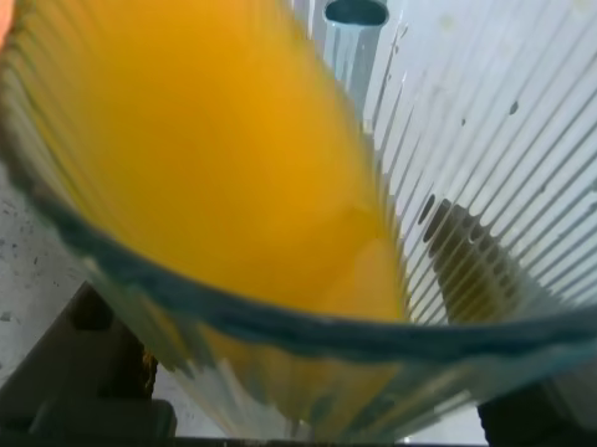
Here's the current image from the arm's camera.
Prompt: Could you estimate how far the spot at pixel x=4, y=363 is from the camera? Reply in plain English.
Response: About 125 millimeters from the camera.

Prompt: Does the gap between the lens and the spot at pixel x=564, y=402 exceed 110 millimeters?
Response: nope

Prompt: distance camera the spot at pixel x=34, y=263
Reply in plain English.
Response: The spot at pixel x=34, y=263 sits about 132 millimeters away.

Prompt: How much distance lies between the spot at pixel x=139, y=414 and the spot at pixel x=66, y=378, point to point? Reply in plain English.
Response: They're about 17 millimeters apart.

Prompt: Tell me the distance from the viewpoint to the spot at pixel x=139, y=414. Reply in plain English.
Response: Around 59 millimeters.

